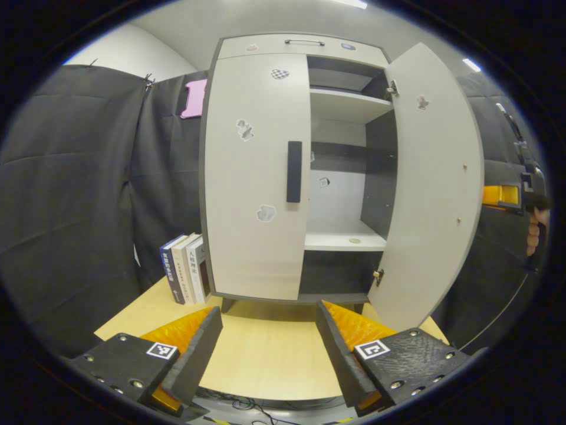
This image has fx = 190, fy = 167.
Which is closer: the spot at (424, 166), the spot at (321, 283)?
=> spot at (424, 166)
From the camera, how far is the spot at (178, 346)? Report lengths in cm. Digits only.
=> 7.1
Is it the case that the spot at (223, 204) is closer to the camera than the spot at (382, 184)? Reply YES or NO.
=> YES
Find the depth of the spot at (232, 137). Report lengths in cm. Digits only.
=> 44.7
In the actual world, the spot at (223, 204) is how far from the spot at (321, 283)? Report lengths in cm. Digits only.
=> 48.2
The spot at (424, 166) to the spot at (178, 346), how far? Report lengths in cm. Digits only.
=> 51.3
